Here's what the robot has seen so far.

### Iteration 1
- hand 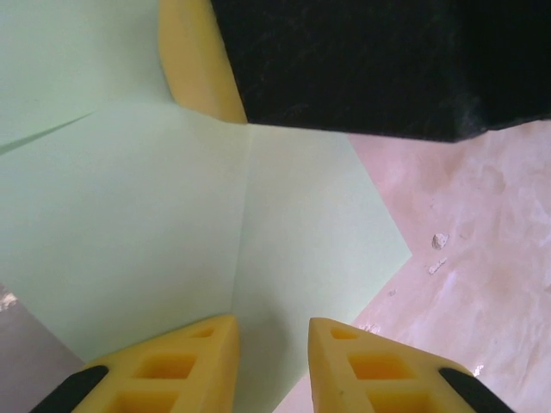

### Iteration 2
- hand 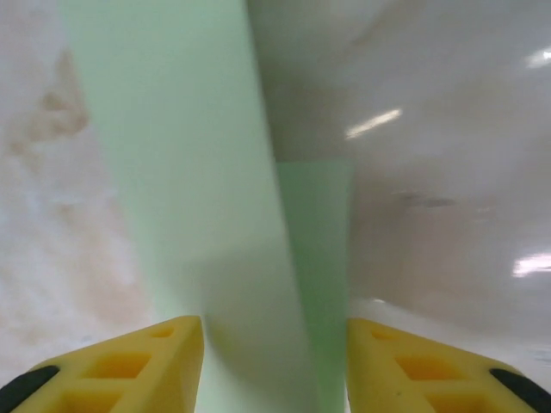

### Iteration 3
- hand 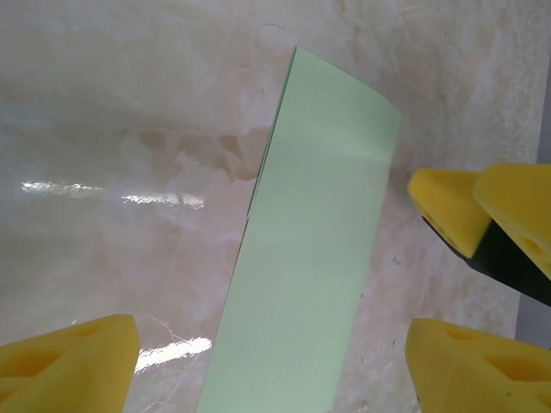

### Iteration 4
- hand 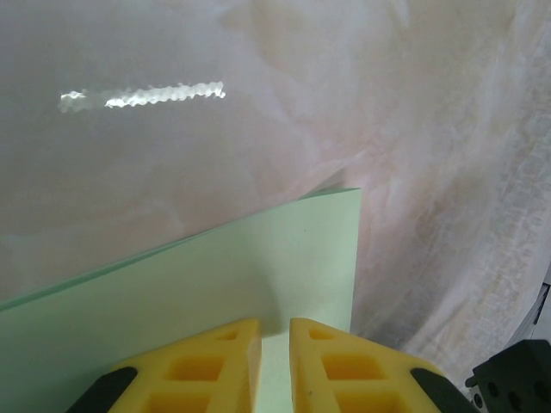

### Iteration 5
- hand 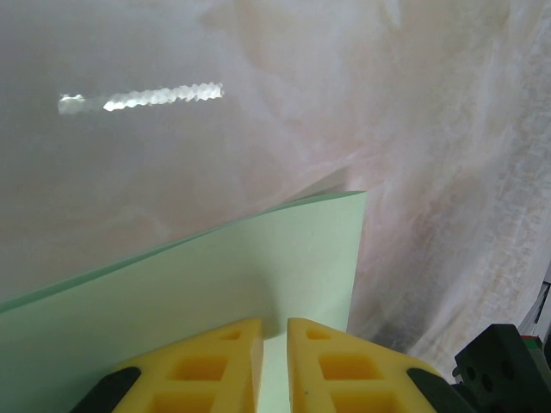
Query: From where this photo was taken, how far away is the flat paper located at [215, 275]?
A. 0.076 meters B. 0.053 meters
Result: A
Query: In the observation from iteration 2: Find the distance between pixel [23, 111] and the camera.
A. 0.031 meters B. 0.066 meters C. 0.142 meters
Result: C
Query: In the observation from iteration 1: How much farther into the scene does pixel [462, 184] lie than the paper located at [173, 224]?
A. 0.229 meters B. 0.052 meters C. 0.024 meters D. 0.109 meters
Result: B
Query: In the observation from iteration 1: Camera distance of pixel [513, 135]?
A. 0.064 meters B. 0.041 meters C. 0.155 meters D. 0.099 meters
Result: C
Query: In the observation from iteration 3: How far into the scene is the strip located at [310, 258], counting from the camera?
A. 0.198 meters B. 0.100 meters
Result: A
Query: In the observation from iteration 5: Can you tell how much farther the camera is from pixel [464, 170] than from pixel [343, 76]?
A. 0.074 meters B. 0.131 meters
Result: A
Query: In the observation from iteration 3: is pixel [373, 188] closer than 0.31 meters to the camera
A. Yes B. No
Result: A
